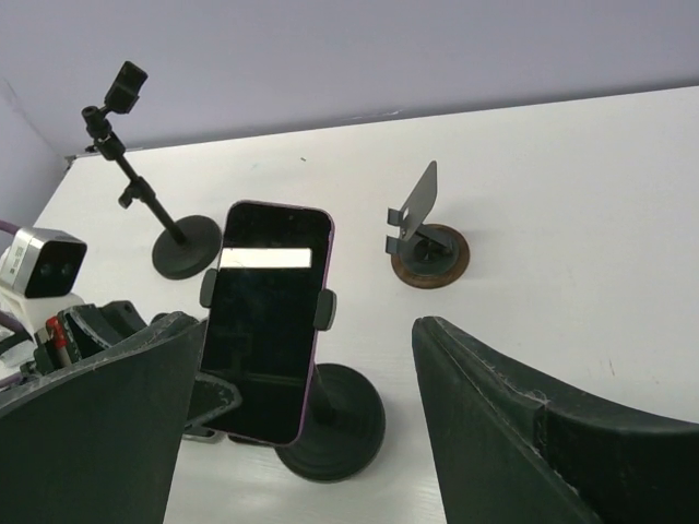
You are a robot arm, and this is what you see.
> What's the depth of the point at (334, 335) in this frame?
Roughly 21.9 inches.
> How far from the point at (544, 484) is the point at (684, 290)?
Roughly 20.6 inches.
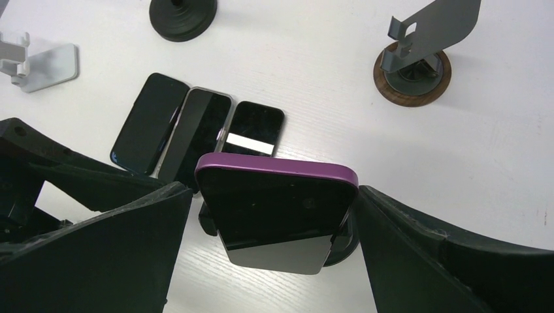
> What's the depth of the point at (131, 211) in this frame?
Roughly 3.8 inches.
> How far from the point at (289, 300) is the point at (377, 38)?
Roughly 14.2 inches.
